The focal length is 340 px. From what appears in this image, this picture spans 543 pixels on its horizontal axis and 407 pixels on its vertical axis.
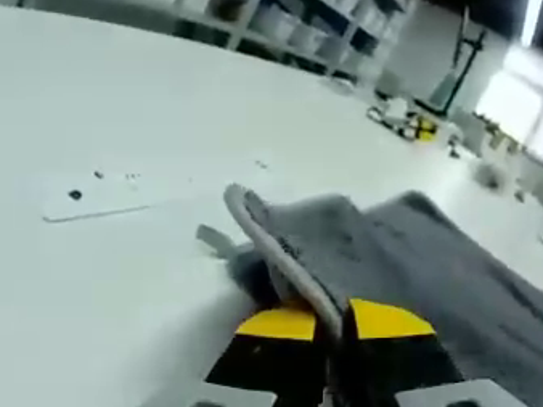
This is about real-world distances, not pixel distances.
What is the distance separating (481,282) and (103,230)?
0.398m

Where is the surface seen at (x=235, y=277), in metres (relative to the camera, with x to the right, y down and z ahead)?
(-0.026, 0.051, 0.232)

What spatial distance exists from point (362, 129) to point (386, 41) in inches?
160.64

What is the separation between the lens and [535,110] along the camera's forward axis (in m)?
4.035

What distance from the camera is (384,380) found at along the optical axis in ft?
0.229

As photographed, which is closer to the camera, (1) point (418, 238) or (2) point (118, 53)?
(1) point (418, 238)

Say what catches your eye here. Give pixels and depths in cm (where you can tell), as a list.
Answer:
- flat white strip [122, 192]: 25.0 cm
- grey towel [452, 288]

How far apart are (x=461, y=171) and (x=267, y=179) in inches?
34.65

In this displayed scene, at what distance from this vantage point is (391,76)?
4.822 m

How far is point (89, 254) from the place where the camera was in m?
0.187

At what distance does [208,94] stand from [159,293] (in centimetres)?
40.6

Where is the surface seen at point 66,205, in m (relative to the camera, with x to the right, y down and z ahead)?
(-0.143, 0.006, 0.208)

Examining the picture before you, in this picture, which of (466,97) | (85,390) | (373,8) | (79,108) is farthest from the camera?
(466,97)

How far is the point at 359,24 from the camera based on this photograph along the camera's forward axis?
3120 mm

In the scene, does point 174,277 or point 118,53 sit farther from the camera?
point 118,53

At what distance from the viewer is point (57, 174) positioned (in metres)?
0.224

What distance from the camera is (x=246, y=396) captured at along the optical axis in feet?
0.232

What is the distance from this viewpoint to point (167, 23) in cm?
234.3
